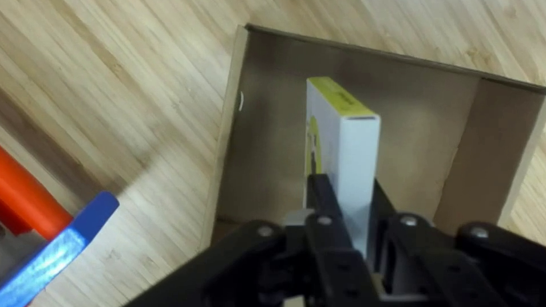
depth of the box floor at <419, 145>: 31.1 centimetres
3D distance between the book at <359, 150> and the spot at <406, 99>: 18.2 centimetres
the spot at <406, 99> vs the book at <359, 150> nearer: the book at <359, 150>
depth at the spot at <510, 142>: 25.2 centimetres
spatial distance the box floor at <419, 145> to the spot at <510, 142>: 6.7 centimetres
depth to the spot at <433, 84>: 29.8 centimetres
the spot at <297, 239> to the spot at <27, 95> dist: 25.0 centimetres
